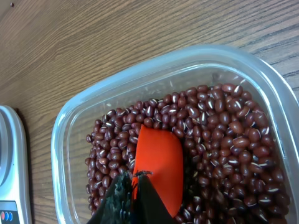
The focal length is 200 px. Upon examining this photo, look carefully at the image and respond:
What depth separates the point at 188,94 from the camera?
13.6cm

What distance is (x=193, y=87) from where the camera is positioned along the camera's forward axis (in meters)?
0.134

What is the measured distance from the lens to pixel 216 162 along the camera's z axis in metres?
0.121

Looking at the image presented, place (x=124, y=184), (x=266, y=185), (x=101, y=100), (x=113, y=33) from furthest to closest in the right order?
1. (x=113, y=33)
2. (x=101, y=100)
3. (x=266, y=185)
4. (x=124, y=184)

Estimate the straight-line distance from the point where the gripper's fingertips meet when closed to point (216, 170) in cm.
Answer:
5.1

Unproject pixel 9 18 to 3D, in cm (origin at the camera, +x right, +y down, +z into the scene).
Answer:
(-28.3, -18.9, 39.0)

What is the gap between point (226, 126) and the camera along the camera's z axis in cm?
12.0

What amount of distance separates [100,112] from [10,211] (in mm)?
269

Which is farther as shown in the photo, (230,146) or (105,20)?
(105,20)

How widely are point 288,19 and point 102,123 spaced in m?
0.152

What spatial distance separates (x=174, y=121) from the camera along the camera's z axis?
0.138 meters

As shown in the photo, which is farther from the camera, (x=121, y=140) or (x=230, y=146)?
(x=121, y=140)

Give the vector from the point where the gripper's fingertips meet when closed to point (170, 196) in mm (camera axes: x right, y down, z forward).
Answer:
(17, 13, 20)

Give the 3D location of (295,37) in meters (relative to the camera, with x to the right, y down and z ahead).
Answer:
(0.097, -0.049, 0.138)

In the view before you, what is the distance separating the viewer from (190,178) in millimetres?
130

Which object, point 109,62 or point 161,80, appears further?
point 109,62

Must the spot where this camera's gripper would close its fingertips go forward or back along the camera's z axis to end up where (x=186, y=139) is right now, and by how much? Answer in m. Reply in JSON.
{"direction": "forward", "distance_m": 0.039}

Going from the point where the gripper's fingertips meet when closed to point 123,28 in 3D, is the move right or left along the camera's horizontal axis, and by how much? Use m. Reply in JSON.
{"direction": "left", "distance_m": 0.024}

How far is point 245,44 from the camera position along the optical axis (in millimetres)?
155

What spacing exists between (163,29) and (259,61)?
0.127 meters

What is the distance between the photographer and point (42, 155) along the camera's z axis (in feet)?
0.960

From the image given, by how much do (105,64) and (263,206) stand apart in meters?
0.197

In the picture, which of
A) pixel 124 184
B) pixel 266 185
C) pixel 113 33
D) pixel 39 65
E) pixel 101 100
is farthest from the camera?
pixel 39 65

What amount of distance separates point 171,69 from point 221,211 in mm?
85

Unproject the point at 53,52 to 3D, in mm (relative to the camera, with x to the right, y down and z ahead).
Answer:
(-143, -89, 293)

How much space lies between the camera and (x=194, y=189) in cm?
12.8

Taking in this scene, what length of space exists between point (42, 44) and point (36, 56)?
2.2 cm
